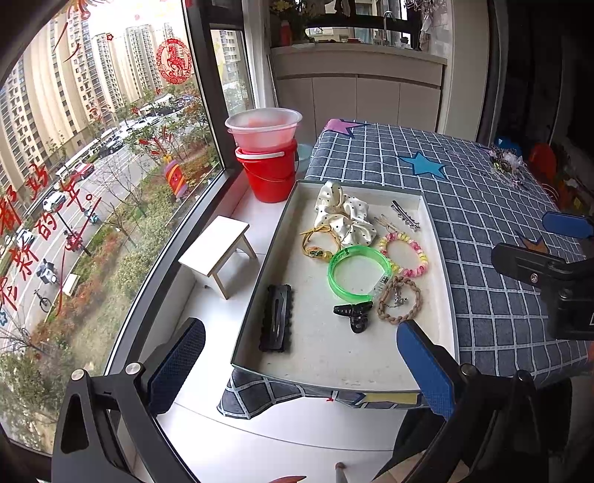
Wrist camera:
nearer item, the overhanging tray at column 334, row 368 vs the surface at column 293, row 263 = overhanging tray at column 334, row 368
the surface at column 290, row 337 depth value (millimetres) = 227
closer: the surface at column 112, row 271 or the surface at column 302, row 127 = surface at column 112, row 271
